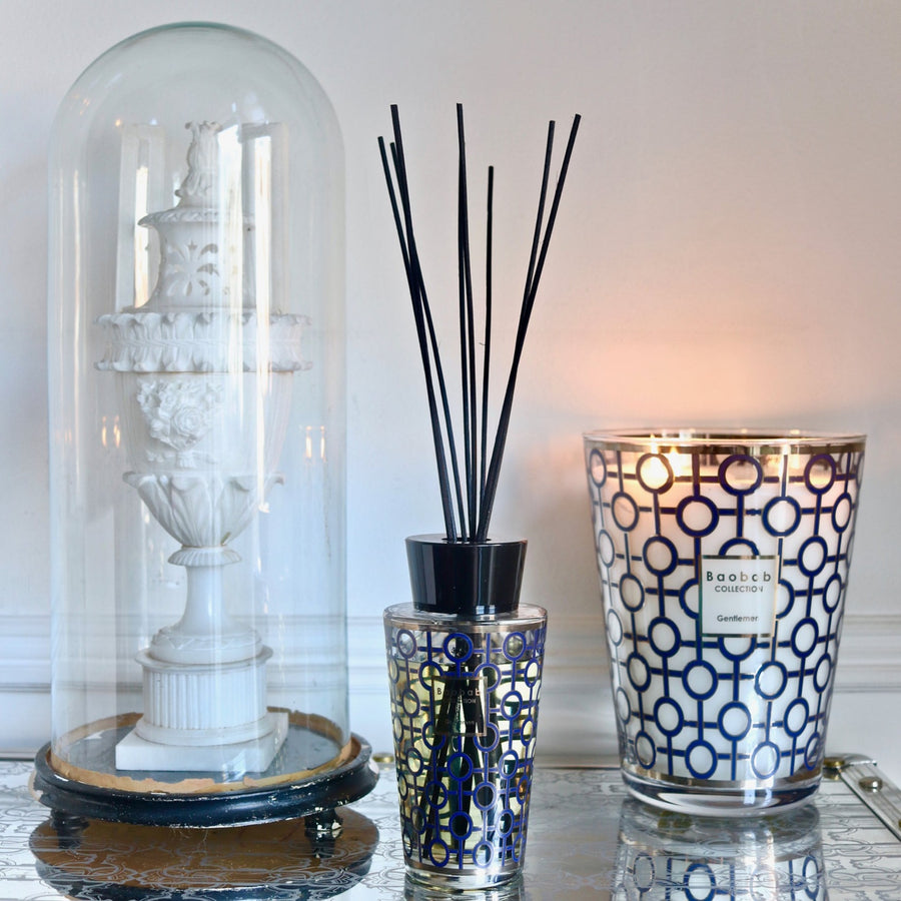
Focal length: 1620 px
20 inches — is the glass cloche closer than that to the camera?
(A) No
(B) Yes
A
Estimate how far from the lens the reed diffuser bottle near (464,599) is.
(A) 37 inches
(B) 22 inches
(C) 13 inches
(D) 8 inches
A
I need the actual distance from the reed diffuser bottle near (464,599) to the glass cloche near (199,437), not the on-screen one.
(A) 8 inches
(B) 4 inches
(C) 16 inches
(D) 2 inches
A
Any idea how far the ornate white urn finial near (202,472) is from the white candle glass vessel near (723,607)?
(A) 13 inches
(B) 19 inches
A
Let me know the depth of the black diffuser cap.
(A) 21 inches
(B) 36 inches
B
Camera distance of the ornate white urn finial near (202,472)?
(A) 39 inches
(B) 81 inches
A
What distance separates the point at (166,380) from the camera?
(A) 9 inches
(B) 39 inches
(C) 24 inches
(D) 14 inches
B
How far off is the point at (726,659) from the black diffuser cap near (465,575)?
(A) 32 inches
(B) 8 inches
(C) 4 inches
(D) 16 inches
B
